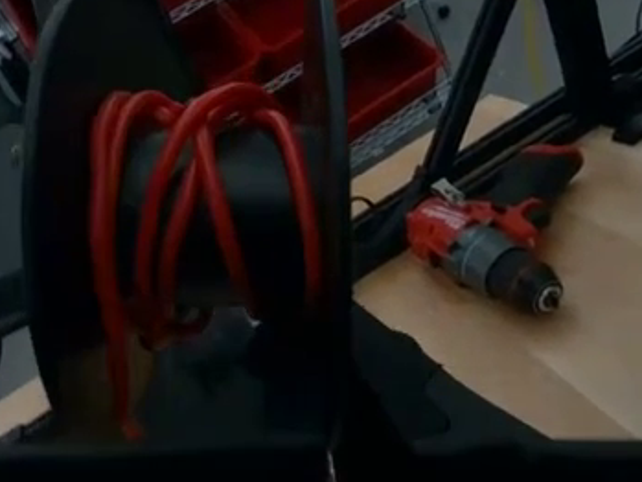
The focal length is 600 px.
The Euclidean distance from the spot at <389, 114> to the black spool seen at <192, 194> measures 1.99 m.
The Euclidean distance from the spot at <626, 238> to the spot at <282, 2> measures 1.68 m.
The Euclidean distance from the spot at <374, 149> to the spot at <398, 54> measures 0.36 m.
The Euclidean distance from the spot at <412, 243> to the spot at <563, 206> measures 0.14 m.
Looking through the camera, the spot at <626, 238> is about 0.50 m away.
